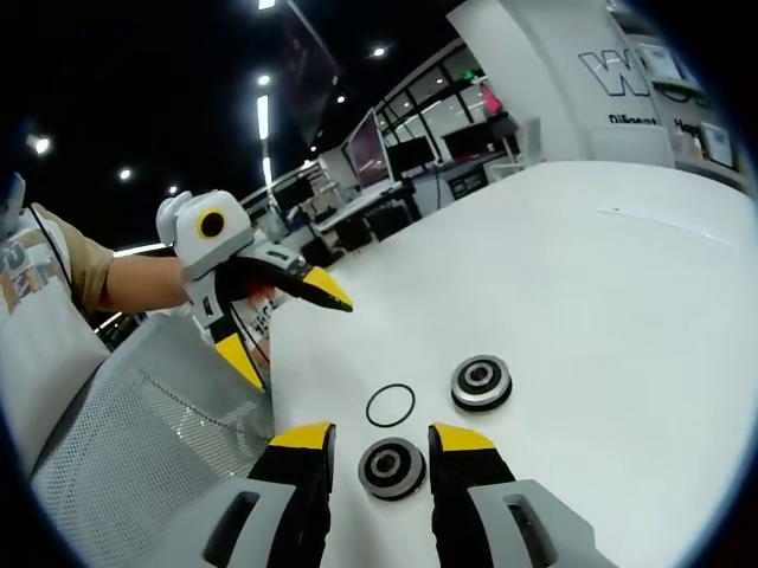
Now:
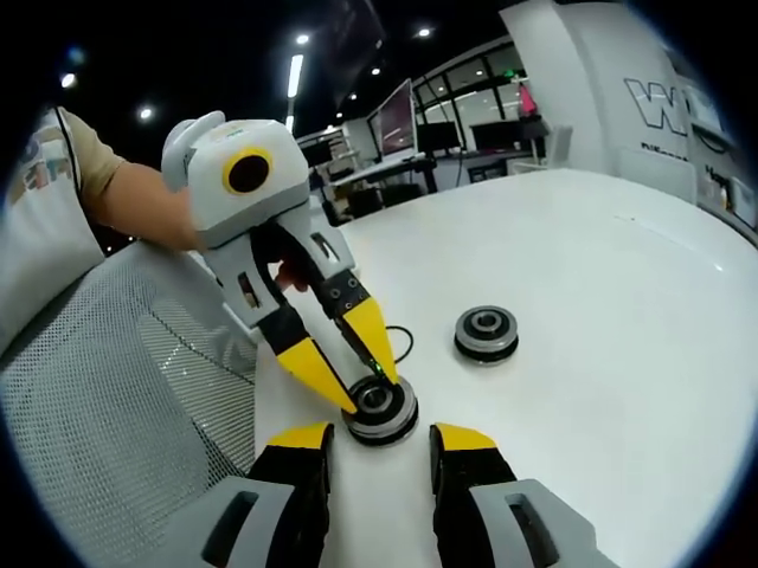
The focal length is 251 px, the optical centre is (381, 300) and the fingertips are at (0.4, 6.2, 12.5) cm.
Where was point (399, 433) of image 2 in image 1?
[410, 490]
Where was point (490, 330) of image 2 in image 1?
[484, 383]
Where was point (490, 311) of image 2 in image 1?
[481, 363]
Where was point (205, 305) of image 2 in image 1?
[216, 377]
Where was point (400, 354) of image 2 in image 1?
[404, 414]
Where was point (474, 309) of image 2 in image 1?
[466, 362]
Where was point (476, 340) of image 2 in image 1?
[471, 395]
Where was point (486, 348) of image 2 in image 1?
[482, 401]
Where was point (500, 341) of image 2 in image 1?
[494, 391]
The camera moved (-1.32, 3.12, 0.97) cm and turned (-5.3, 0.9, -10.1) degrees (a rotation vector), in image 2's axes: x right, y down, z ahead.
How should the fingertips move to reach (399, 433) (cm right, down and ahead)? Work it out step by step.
Same point in image 1: (410, 490)
Lens distortion: too large to triangulate
Depth by eye: about 11.5 cm
Right of the camera: about 0.9 cm
Down from the camera: about 6.8 cm
From the fingertips = (right, down, depth) - fingertips = (0.9, 6.8, 11.5) - (0.4, 6.2, 12.5) = (0.5, 0.6, -1.0) cm
Is that point where the fingertips would close? yes
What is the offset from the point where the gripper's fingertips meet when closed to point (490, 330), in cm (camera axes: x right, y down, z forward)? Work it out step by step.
Same point in image 1: (484, 383)
Lens distortion: too large to triangulate
Depth by eye: about 14.3 cm
Right of the camera: about 6.7 cm
Down from the camera: about 1.8 cm
From the fingertips = (right, down, depth) - fingertips = (6.7, 1.8, 14.3) - (0.4, 6.2, 12.5) = (6.3, -4.4, 1.8) cm
Is that point where the fingertips would close? no
